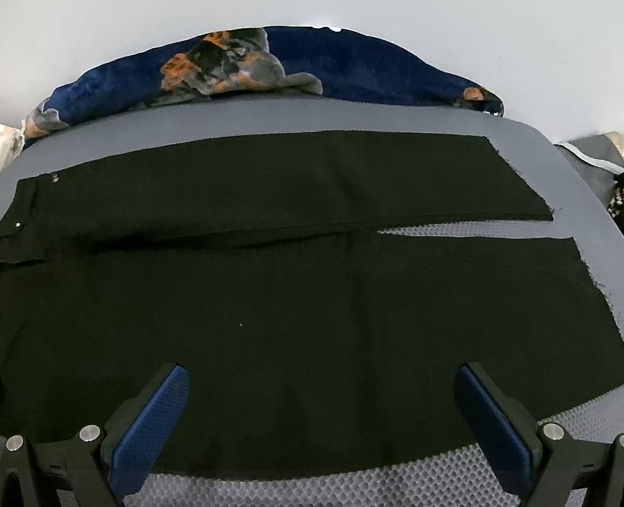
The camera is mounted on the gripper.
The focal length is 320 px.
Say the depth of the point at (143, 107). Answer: approximately 50 centimeters
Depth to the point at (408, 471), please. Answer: approximately 17 centimeters
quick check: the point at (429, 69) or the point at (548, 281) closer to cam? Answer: the point at (548, 281)
